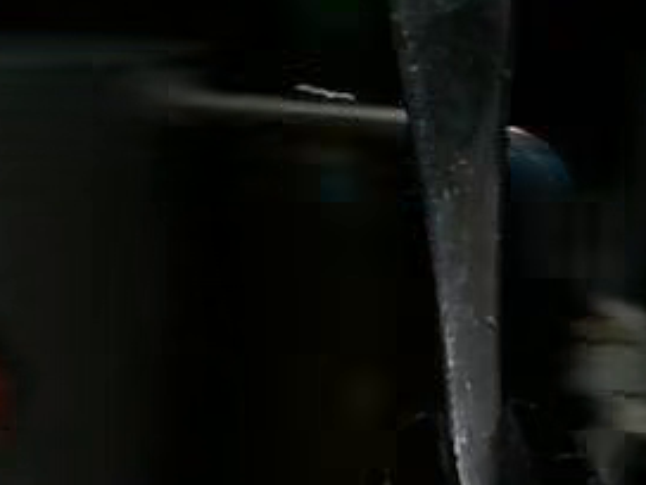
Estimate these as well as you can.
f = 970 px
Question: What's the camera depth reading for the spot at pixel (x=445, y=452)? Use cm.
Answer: The camera's distance to the spot at pixel (x=445, y=452) comes out to 9.3 cm.

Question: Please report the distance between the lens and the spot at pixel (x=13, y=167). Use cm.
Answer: The camera's distance to the spot at pixel (x=13, y=167) comes out to 23.6 cm.

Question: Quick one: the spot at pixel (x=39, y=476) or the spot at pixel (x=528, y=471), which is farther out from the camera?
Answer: Of the spot at pixel (x=528, y=471) and the spot at pixel (x=39, y=476), the one with the larger depth is the spot at pixel (x=39, y=476).

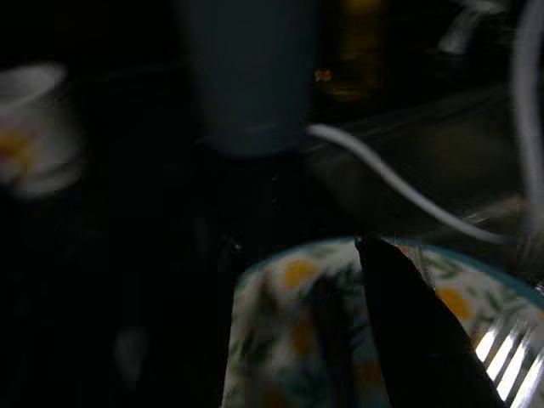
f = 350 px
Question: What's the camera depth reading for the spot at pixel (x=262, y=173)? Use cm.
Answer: The camera's distance to the spot at pixel (x=262, y=173) comes out to 28.6 cm.

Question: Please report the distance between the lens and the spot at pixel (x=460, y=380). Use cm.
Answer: The camera's distance to the spot at pixel (x=460, y=380) comes out to 6.0 cm.

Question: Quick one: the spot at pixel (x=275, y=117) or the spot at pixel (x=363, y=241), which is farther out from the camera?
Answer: Of the spot at pixel (x=363, y=241) and the spot at pixel (x=275, y=117), the one with the larger depth is the spot at pixel (x=275, y=117).

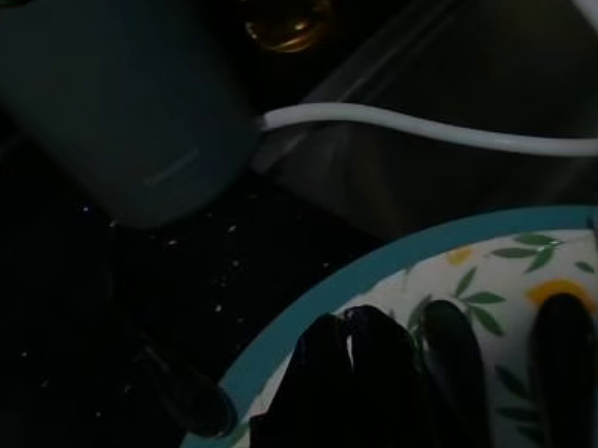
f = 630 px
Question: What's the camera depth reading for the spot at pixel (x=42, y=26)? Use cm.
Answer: The camera's distance to the spot at pixel (x=42, y=26) comes out to 25.0 cm.

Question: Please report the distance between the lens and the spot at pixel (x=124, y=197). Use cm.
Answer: The camera's distance to the spot at pixel (x=124, y=197) comes out to 31.7 cm.

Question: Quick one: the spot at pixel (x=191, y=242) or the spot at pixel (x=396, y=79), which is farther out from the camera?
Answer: Of the spot at pixel (x=396, y=79) and the spot at pixel (x=191, y=242), the one with the larger depth is the spot at pixel (x=396, y=79).

